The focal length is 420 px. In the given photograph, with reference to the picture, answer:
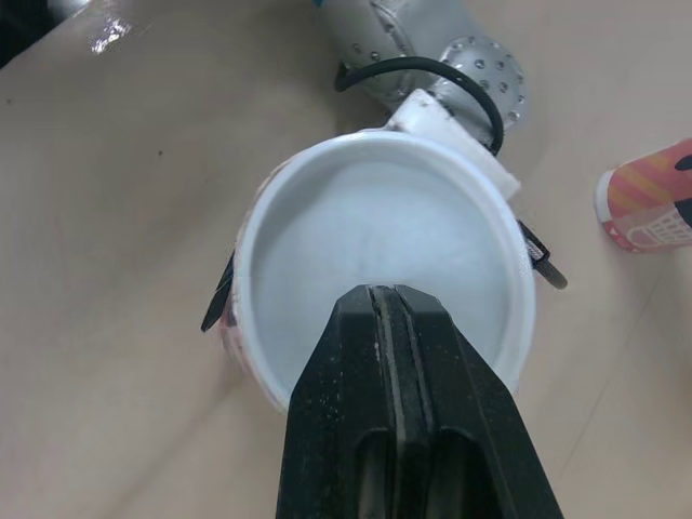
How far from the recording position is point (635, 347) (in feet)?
0.924

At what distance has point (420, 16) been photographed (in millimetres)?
198

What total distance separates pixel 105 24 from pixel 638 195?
31.3 centimetres

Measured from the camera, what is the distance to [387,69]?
189 mm

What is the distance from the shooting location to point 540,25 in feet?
0.945

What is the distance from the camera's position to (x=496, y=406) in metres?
0.062

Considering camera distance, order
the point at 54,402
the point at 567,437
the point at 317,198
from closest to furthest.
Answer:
the point at 317,198, the point at 54,402, the point at 567,437

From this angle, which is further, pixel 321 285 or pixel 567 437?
pixel 567 437

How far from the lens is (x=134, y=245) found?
0.201 meters

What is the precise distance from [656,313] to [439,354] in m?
0.301

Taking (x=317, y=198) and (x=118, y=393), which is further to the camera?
(x=118, y=393)

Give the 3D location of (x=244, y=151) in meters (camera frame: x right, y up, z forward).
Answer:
(-0.054, 0.057, 0.222)

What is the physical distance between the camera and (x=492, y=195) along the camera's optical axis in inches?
3.86

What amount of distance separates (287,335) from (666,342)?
30.5cm

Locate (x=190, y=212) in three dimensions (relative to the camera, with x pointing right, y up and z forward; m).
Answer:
(-0.078, 0.024, 0.211)

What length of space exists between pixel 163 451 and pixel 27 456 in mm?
54

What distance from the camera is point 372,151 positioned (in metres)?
0.096
